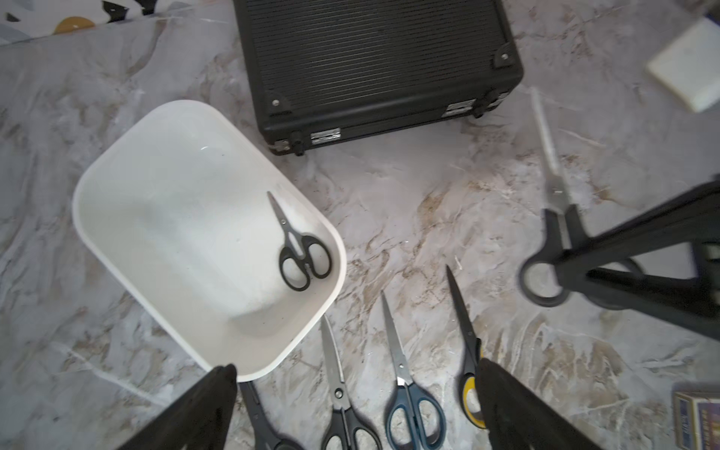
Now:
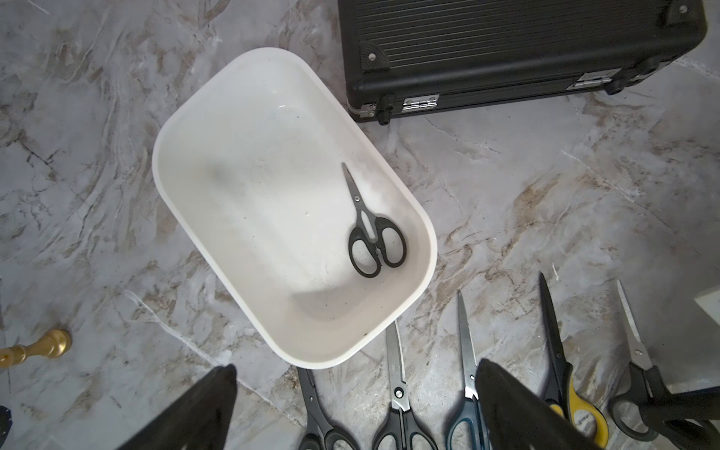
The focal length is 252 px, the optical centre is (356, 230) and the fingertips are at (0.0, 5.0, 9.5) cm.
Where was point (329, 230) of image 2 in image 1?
[261, 253]
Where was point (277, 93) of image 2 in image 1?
[197, 137]
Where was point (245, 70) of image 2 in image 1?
[162, 120]
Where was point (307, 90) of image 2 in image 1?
[223, 133]
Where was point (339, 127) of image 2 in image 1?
[259, 161]
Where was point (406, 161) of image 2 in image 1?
[324, 184]
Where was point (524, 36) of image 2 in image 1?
[396, 81]
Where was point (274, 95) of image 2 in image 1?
[194, 139]
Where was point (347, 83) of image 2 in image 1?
[258, 124]
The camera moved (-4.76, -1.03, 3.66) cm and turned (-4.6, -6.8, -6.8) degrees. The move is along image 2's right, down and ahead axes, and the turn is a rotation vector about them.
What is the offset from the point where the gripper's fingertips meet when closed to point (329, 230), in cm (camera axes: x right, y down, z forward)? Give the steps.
In image 1: (261, 253)
Lens distortion: small
Without the rotation = (261, 253) rotated by (4.6, 6.8, 6.8) degrees = (293, 223)
Shift in x = 293 - 329 = -36 px
Pixels from centre = 293 - 356 = -63 px
Depth = (focal length × move right - pixels from centre × move ahead) / shift = (252 × (-4.76) - (-63) × 3.66) / (-36) = (-1199.52 - (-230.58)) / (-36) = -968.94 / (-36) = 26.9 cm
Right of the camera = (x - centre x) × depth / focal length = (329 - 356) × 26.9 / 252 = -2.9 cm
Down from the camera = (y - centre y) × depth / focal length = (230 - 230) × 26.9 / 252 = 0.0 cm
From the fingertips = (right, down, depth) - fingertips = (-2.9, 0.0, 26.9) - (0.0, 5.0, 9.5) = (-2.9, -5.0, 17.4) cm
Is that point where the fingertips would close? no
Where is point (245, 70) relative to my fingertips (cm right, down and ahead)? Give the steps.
In image 1: (162, 120)
Lens distortion: small
Without the rotation = (162, 120) rotated by (4.6, 6.8, 6.8) degrees = (214, 85)
Shift in x = 214 - 245 = -31 px
Pixels from centre = 214 - 356 = -142 px
Depth = (focal length × move right - pixels from centre × move ahead) / shift = (252 × (-4.76) - (-142) × 3.66) / (-31) = (-1199.52 - (-519.72)) / (-31) = -679.8 / (-31) = 21.9 cm
Right of the camera ≈ -9.7 cm
Down from the camera ≈ -13.0 cm
From the fingertips = (right, down, depth) - fingertips = (-9.7, -13.0, 21.9) - (0.0, 5.0, 9.5) = (-9.7, -18.0, 12.4) cm
Is that point where the fingertips would close? no
